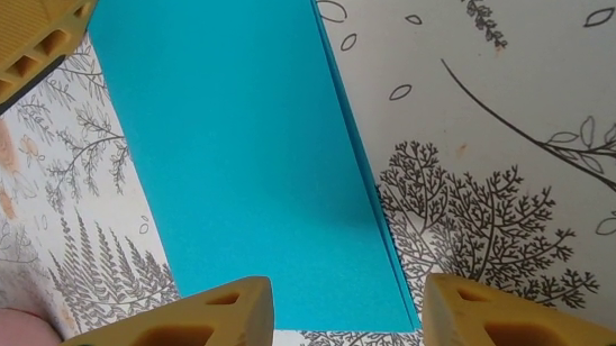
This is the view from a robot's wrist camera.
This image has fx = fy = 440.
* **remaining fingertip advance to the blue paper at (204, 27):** 50 mm.
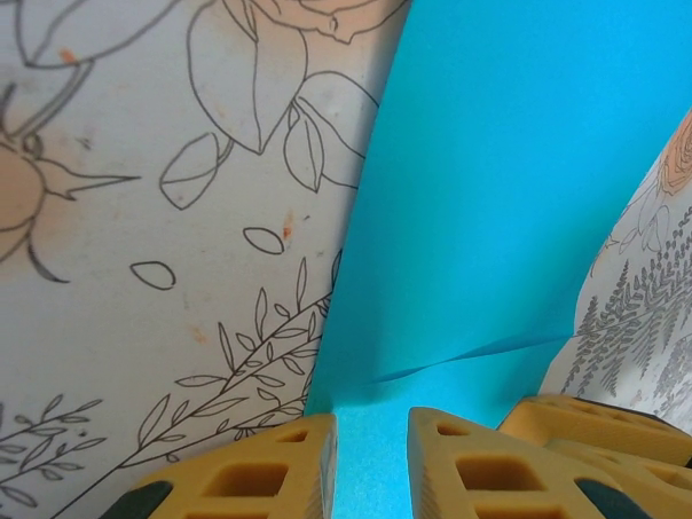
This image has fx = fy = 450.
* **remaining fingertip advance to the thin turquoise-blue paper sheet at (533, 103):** 24 mm.
